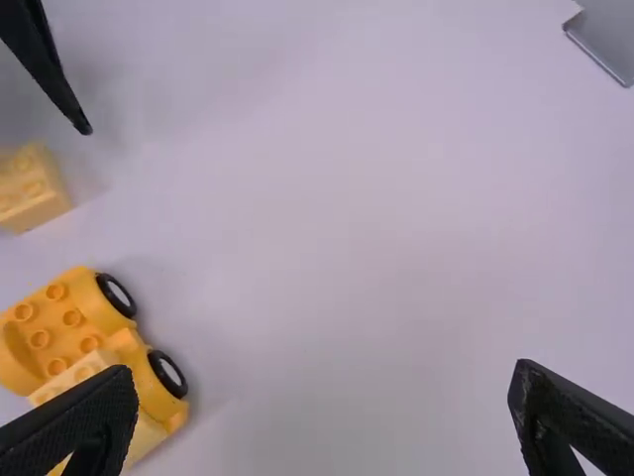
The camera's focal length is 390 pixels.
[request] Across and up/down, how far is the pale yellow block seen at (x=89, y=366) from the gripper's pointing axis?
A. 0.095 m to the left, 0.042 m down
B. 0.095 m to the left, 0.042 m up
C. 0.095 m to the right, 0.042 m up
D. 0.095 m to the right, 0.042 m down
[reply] A
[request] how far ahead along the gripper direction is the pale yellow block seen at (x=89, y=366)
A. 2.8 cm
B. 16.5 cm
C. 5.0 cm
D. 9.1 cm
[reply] C
